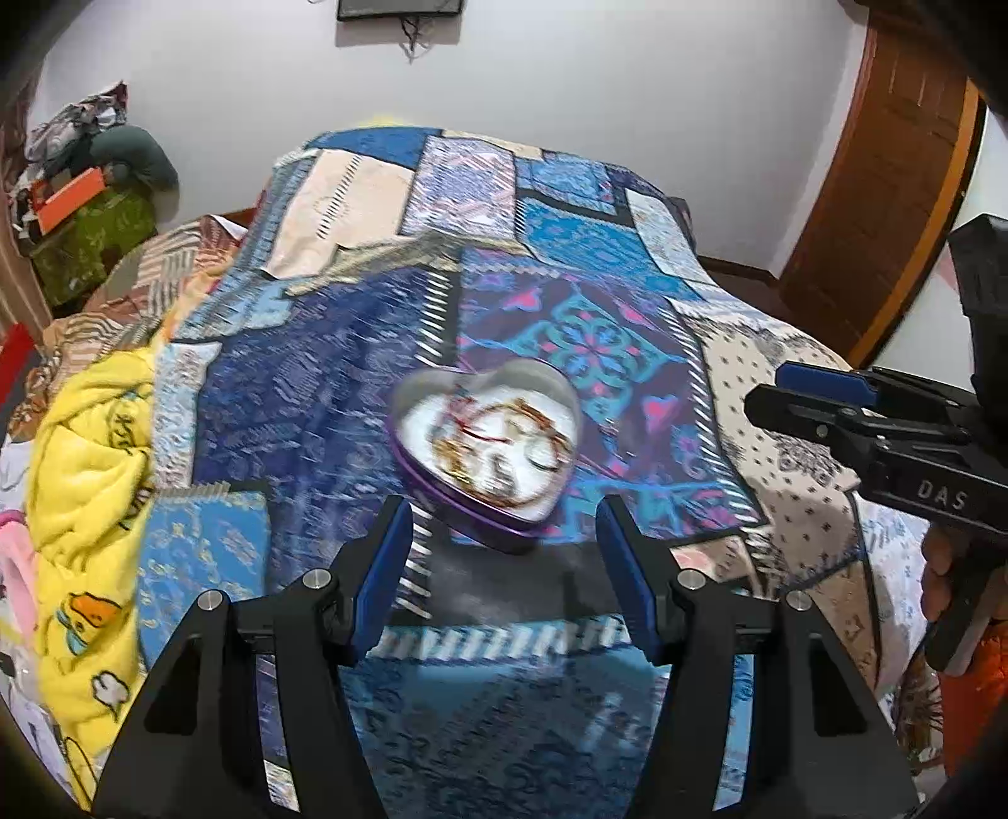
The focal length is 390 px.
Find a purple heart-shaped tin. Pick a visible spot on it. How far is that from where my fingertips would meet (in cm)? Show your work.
Where the fingertips would meet: at (505, 506), depth ≈ 13.1 cm
Purple heart-shaped tin: at (489, 441), depth ≈ 18.6 cm
Forward = object depth - fingertip depth = 18.6 - 13.1 = 5.5 cm
Right of the fingertips ≈ -0.8 cm
Down from the fingertips ≈ -1.7 cm
Straight-line distance = sqrt(forward^2 + right^2 + down^2) = sqrt(5.5^2 + (-0.8)^2 + (-1.7)^2) = 5.8 cm
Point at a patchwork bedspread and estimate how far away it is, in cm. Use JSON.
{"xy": [598, 208], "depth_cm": 61.4}
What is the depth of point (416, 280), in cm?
28.1
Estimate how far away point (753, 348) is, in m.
0.318
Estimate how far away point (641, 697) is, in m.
0.126
